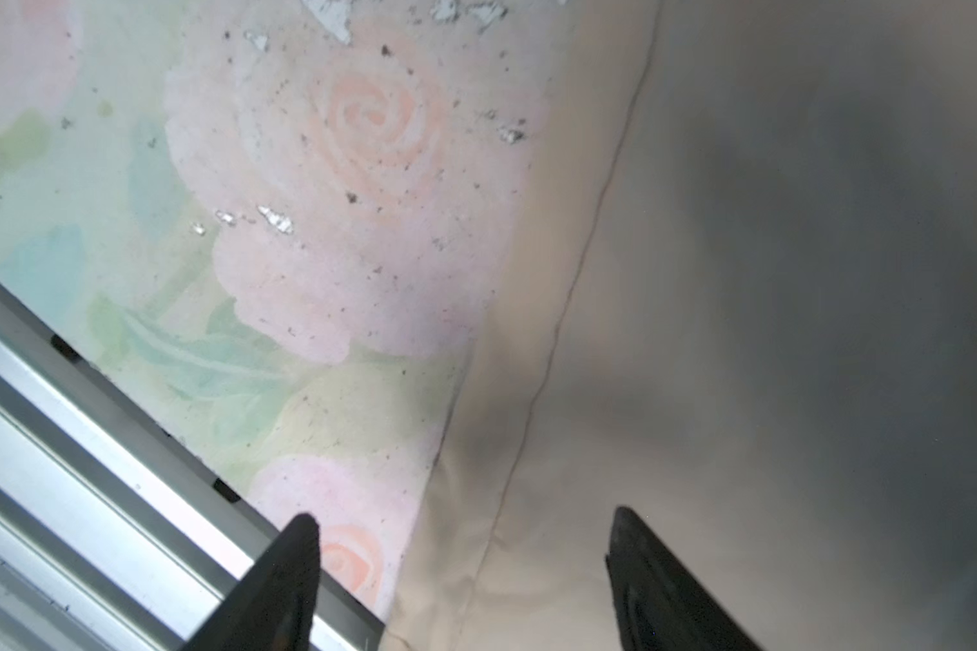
**pointing at the beige cloth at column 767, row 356: required horizontal and vertical move**
Approximately 9.4 cm right and 1.1 cm up.

**How much approach distance remains between the fingertips and the beige cloth?**
Around 4.4 cm forward.

